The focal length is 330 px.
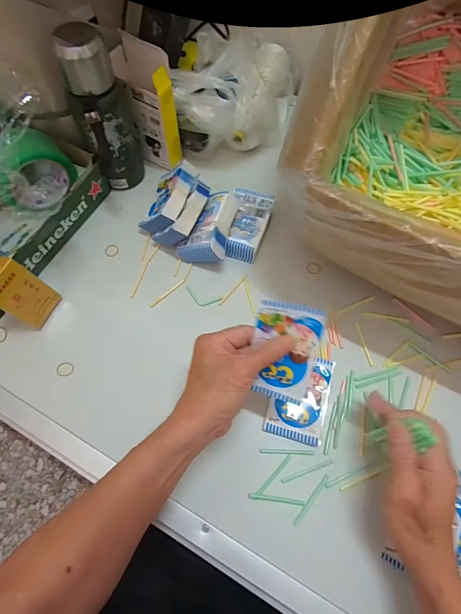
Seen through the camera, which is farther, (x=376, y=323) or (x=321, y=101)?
(x=376, y=323)

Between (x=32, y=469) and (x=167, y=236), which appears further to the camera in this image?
(x=32, y=469)

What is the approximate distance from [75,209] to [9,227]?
0.348 ft

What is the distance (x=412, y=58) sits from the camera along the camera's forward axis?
42.9 centimetres

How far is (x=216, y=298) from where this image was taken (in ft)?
1.574

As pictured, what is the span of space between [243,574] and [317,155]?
17.34 inches

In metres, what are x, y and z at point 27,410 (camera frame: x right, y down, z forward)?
(-0.282, 0.143, 0.459)

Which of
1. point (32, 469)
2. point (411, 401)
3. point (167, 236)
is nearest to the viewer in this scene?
point (411, 401)

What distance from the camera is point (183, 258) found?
1.606ft

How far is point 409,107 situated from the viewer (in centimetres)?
42.5

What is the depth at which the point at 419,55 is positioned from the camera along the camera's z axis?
0.425 meters

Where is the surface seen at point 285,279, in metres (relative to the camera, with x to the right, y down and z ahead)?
(0.081, -0.040, 0.490)

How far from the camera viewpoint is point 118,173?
20.39 inches

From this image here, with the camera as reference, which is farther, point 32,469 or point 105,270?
point 32,469

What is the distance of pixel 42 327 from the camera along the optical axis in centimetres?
46.2

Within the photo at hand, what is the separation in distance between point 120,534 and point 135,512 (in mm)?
20

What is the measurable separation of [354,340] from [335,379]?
0.061 metres

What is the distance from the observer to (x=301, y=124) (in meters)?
0.327

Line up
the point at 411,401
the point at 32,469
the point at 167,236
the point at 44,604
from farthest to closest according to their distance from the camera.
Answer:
the point at 32,469
the point at 167,236
the point at 411,401
the point at 44,604

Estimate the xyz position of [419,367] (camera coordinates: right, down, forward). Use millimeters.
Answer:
(246, 79, 431)

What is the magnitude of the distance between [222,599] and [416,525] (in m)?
0.257

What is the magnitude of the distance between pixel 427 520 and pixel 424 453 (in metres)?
0.054

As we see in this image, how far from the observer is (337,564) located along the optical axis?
35.8 centimetres
